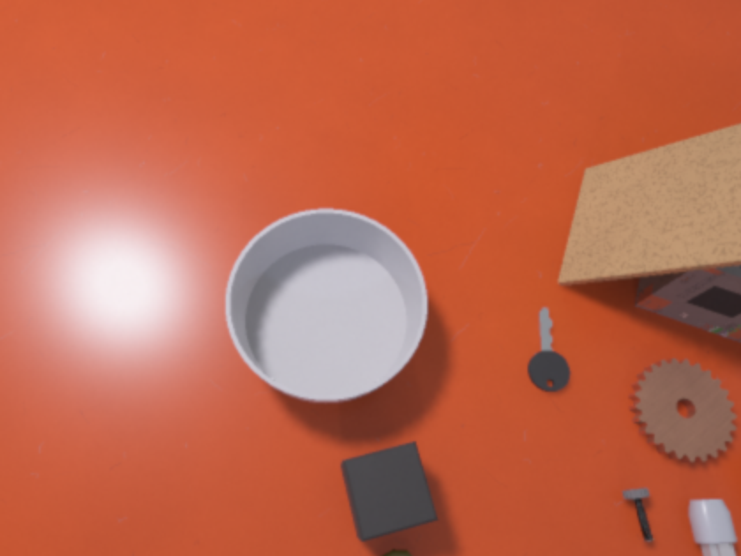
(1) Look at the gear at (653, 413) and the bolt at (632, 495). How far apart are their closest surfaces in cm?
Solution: 2 cm
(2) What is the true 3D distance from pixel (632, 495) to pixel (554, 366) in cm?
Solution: 7 cm
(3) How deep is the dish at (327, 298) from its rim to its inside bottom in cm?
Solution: 3 cm
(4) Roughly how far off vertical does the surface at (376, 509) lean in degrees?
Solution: 90 degrees
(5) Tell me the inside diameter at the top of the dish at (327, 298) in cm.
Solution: 9 cm
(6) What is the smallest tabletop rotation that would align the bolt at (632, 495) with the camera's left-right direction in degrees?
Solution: 83 degrees
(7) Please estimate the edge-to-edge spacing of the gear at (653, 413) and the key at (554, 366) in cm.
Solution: 3 cm
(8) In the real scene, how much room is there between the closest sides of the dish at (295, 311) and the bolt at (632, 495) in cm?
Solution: 12 cm
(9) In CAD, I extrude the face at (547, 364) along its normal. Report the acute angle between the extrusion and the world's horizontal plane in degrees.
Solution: 90 degrees
